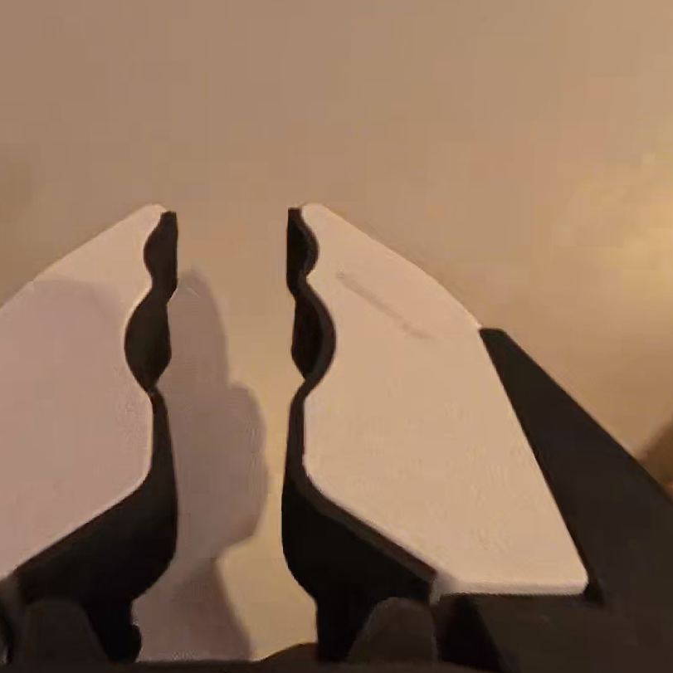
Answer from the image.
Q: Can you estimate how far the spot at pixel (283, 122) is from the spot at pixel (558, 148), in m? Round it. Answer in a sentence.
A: The actual distance between the spot at pixel (558, 148) and the spot at pixel (283, 122) is close to 0.11 m.
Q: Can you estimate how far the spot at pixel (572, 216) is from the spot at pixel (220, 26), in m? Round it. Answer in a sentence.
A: The actual distance between the spot at pixel (220, 26) and the spot at pixel (572, 216) is close to 0.15 m.
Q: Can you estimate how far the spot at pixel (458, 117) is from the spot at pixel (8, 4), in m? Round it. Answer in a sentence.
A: The actual distance between the spot at pixel (8, 4) and the spot at pixel (458, 117) is close to 0.18 m.
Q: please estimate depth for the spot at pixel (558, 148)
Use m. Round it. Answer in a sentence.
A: Measured from the camera, the spot at pixel (558, 148) is 0.27 m away.
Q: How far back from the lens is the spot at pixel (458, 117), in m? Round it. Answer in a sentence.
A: In this image, the depth of the spot at pixel (458, 117) is roughly 0.26 m.
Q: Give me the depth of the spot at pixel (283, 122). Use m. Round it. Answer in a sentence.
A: The estimated depth of the spot at pixel (283, 122) from the camera is 0.25 m.
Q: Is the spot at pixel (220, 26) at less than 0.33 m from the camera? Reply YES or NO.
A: YES
